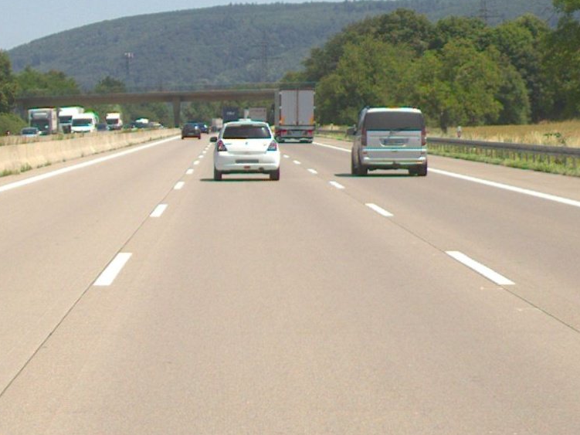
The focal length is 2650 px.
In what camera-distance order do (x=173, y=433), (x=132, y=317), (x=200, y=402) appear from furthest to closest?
1. (x=132, y=317)
2. (x=200, y=402)
3. (x=173, y=433)

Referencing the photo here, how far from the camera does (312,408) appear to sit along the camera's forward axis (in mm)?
14044

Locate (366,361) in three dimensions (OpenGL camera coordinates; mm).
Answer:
(480, -903, -16665)

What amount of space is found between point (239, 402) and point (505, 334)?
15.7 feet

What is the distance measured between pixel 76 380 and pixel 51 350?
76.5 inches

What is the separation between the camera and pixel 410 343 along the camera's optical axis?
18.0m

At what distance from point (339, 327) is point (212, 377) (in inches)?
150

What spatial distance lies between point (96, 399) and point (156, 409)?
582mm

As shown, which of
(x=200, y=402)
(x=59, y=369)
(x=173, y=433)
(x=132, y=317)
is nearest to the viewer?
(x=173, y=433)

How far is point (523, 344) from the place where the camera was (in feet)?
59.0

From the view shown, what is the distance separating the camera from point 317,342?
59.3 ft

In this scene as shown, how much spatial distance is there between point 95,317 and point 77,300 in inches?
81.8

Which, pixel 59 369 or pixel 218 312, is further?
pixel 218 312

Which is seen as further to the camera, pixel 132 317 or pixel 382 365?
pixel 132 317

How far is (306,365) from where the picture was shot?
16341mm

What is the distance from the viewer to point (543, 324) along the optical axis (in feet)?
64.3

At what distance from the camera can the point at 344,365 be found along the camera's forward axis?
644 inches

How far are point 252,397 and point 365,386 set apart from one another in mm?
868

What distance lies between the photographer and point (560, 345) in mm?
17897

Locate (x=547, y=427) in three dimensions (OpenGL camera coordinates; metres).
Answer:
(1.27, -1.03, -13.05)

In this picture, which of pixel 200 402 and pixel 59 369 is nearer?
pixel 200 402

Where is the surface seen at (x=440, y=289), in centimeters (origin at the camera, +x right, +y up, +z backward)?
(134, -64, -2357)

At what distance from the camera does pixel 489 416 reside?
13772 millimetres
